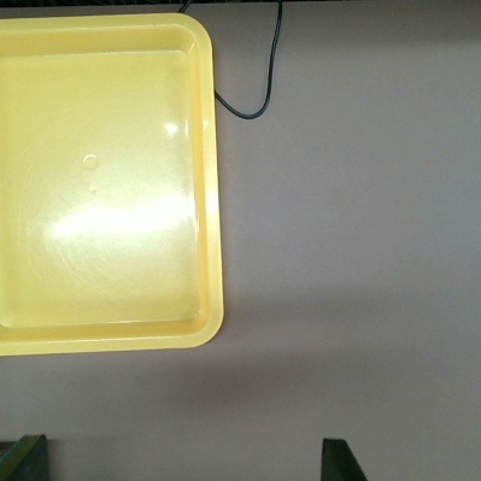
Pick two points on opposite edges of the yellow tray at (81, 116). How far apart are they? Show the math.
Real span: about 33.2 cm
Edges: (76, 17), (91, 350)
Span in pixels = sqrt((91 - 76)^2 + (350 - 17)^2) = 333 px
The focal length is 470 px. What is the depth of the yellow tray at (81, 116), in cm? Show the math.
Distance = focal length * real span / span in pixels = 470 * 33.2 / 333 = 46.9 cm
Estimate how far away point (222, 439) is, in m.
0.513
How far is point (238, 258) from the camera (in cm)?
50.2
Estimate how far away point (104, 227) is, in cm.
49.4
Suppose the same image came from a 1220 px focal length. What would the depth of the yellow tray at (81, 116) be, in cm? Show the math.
Distance = focal length * real span / span in pixels = 1220 * 33.2 / 333 = 121.6 cm
